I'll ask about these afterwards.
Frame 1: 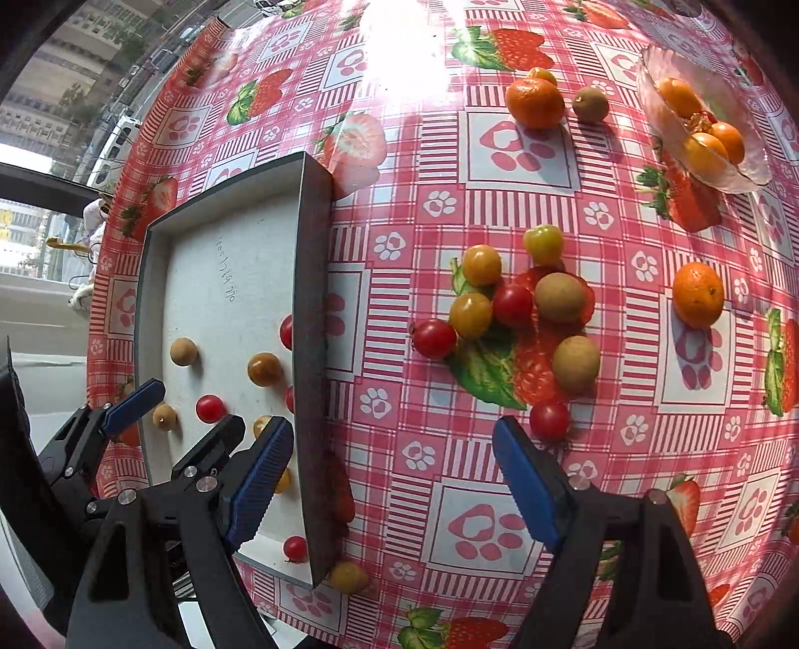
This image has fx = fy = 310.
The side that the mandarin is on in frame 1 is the right.
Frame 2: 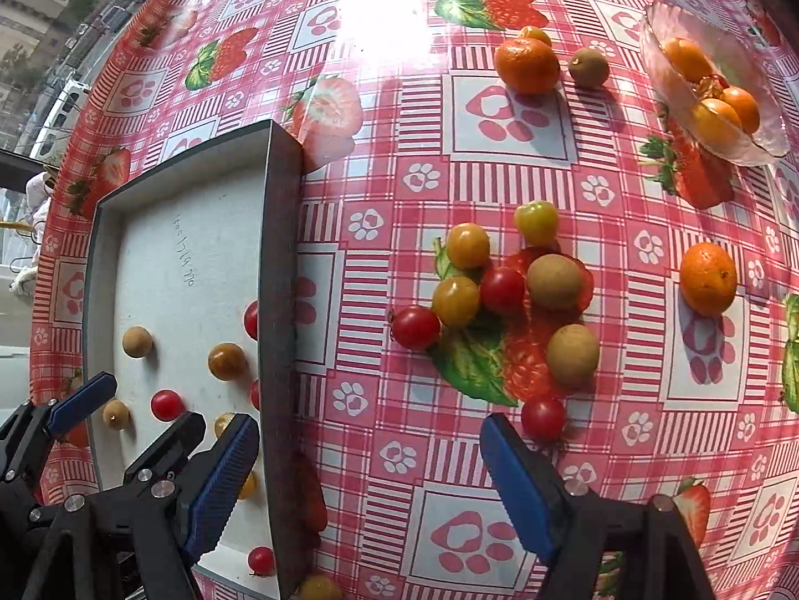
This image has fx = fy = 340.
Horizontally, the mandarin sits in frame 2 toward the right.
